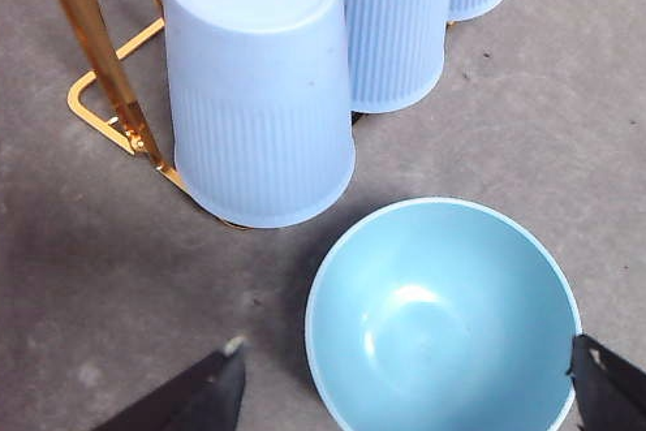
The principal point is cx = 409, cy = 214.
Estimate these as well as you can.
Quick one: the cup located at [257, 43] relative to the gripper fingertips, in cm, axes x right, y down, z forward? (-4.9, -8.4, 6.5)
